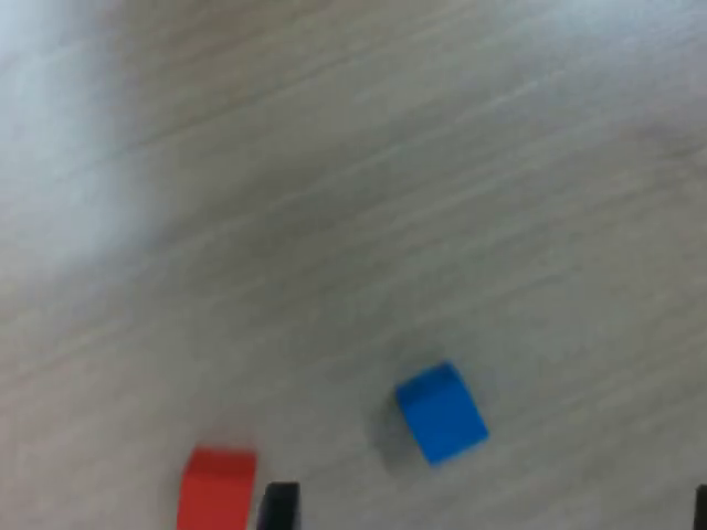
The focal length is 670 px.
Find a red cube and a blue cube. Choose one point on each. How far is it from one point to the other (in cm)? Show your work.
Red cube: at (219, 475), depth ≈ 25.2 cm
Blue cube: at (443, 419), depth ≈ 25.2 cm
Difference in the image plane ≈ 8.6 cm
Depth difference = 25.2 - 25.2 = 0.0 cm
Distance = √(difference in the image plane² + depth difference²) = √(8.6² + 0.0²) = 8.6 cm
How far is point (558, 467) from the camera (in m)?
0.285
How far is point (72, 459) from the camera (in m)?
0.270
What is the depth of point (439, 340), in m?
0.275
